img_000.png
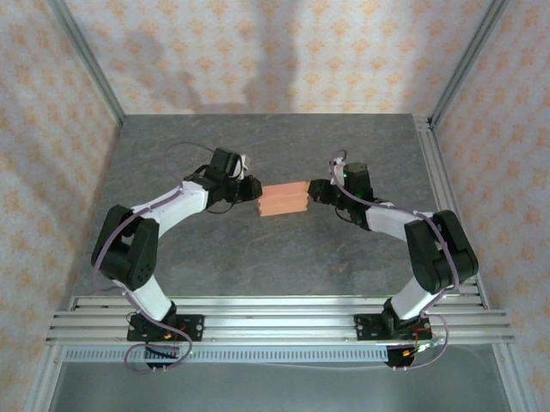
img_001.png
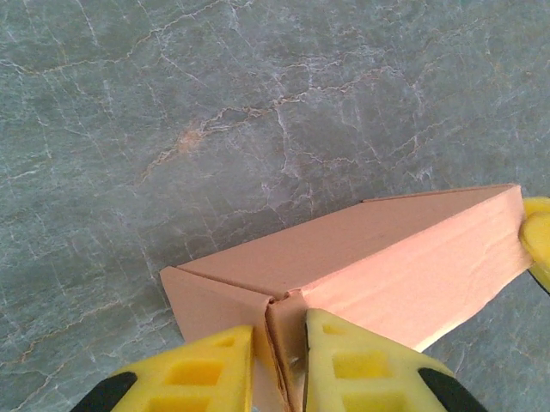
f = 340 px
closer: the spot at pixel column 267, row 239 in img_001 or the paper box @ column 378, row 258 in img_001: the paper box @ column 378, row 258 in img_001
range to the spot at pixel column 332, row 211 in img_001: 0.23 m
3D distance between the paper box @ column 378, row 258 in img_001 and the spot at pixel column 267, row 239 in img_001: 0.09 m
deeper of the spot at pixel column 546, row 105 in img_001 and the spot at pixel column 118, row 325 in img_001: the spot at pixel column 546, row 105 in img_001
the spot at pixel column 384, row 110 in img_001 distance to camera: 0.26 m
